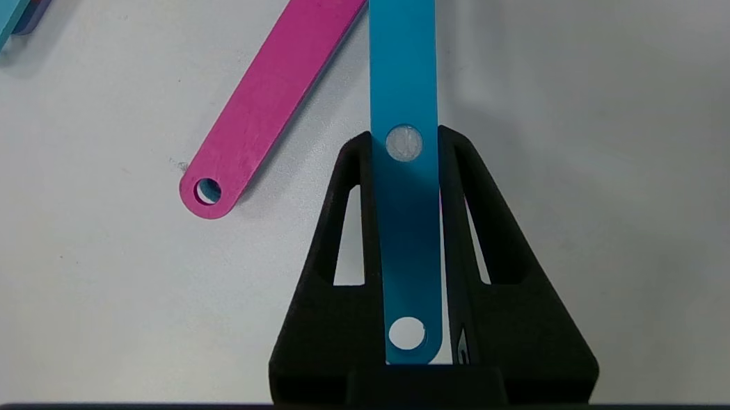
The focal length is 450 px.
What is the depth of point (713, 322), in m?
0.16
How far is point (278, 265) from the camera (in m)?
0.17
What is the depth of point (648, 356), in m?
0.16
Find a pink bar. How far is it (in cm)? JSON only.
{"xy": [281, 70], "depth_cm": 14.6}
